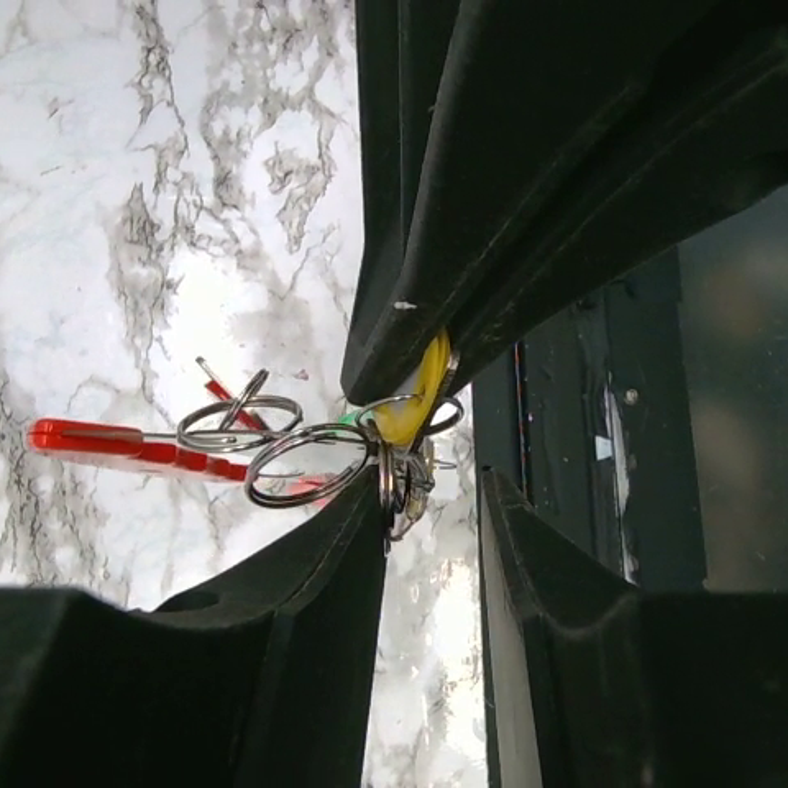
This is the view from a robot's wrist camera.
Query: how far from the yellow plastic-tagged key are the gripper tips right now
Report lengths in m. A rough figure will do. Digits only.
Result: 0.04
